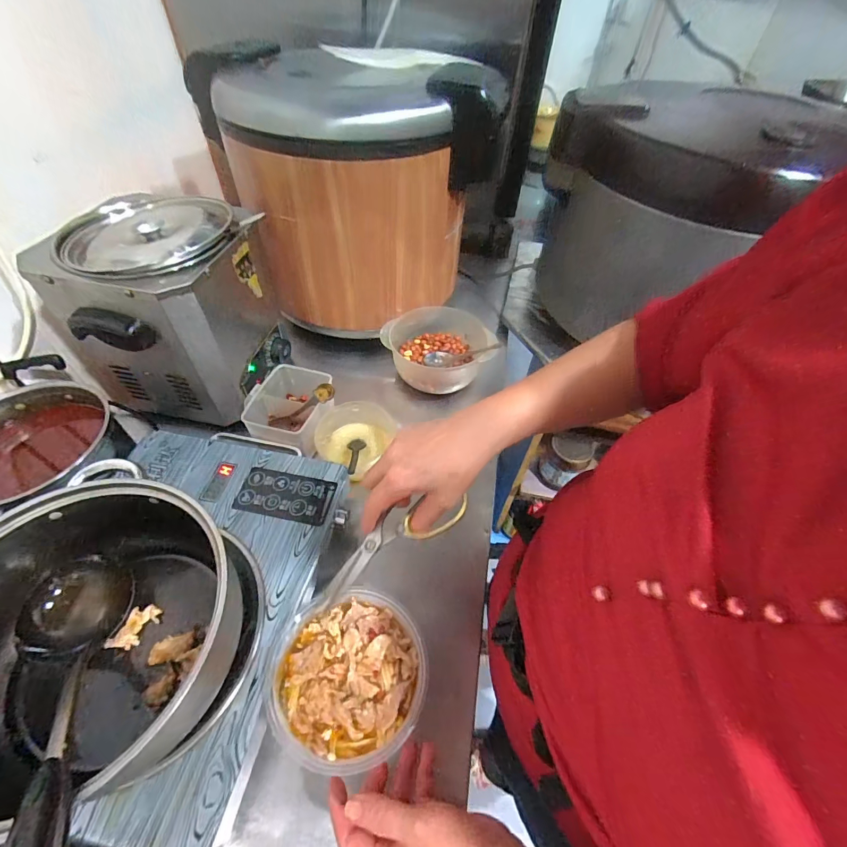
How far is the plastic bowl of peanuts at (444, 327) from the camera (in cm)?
67.8
